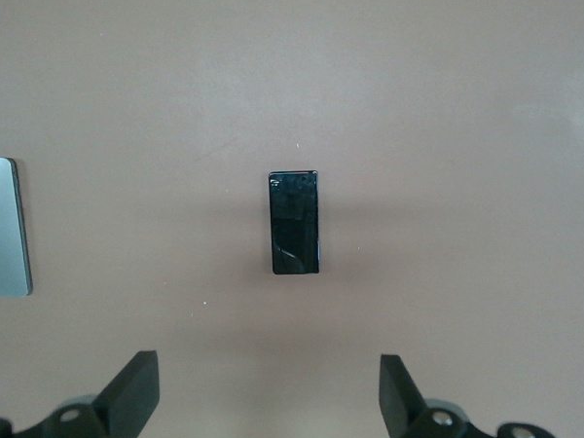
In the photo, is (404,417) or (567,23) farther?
(567,23)

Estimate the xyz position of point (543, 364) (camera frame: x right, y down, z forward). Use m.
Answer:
(0.421, 0.244, 0.614)

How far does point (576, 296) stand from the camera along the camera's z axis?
1.945 feet

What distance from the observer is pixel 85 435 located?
9.9cm

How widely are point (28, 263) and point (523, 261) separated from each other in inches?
30.25

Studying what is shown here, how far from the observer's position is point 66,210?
564 millimetres

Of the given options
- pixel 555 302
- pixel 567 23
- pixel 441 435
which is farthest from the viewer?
pixel 555 302

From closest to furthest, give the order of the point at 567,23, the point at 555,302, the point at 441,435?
the point at 441,435
the point at 567,23
the point at 555,302

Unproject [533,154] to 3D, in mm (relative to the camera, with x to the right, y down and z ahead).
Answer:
(360, -96, 552)

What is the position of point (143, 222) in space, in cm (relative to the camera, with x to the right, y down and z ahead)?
(-22.3, 0.5, 56.9)

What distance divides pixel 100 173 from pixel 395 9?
0.479 metres

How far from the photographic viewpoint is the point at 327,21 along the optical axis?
0.518 m

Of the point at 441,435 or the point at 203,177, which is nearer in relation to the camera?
the point at 441,435

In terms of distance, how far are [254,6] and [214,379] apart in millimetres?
568

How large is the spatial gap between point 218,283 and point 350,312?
0.214 m

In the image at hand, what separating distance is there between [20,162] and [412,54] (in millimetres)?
583

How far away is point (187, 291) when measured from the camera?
1.932ft

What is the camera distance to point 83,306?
1.943ft

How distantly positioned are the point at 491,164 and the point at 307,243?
29.9 centimetres

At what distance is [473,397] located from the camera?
625mm

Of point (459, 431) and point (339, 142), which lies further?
point (339, 142)

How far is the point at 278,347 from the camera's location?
0.607 metres

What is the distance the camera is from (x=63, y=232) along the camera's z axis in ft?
1.871
